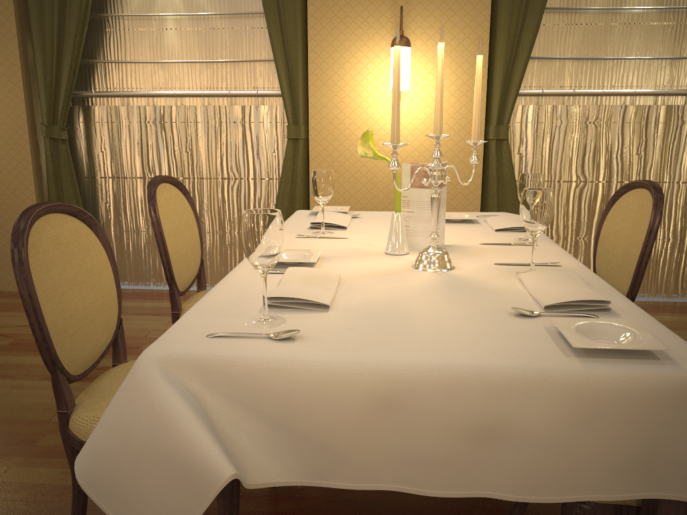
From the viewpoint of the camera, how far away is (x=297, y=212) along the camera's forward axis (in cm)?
265

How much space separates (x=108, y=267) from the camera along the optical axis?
67.4 inches

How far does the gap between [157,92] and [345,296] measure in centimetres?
304

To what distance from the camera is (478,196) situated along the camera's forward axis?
3.73 meters

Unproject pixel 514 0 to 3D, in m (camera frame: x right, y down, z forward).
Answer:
(1.00, -1.51, 3.48)

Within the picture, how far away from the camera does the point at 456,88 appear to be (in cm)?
360

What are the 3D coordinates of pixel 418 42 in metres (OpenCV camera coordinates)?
(0.45, -1.28, 3.55)

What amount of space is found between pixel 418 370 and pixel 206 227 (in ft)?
10.8

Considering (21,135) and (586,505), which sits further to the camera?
(21,135)

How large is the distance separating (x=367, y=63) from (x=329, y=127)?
448mm

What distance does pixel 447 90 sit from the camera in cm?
360

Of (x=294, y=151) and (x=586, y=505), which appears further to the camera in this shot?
(x=294, y=151)

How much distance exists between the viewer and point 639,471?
1.03m

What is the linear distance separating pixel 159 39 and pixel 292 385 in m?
3.50

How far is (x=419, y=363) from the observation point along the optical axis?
102 centimetres

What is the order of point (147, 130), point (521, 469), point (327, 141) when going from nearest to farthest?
point (521, 469) → point (327, 141) → point (147, 130)

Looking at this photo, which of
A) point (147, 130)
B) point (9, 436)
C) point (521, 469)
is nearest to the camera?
point (521, 469)

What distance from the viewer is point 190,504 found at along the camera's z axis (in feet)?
3.11

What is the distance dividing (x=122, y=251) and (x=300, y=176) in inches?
56.1

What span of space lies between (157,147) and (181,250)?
2.00 meters

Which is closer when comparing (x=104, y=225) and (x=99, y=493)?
(x=99, y=493)

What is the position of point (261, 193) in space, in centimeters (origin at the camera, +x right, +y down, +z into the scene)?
(-55, -43, 402)

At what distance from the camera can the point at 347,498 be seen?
1866 mm
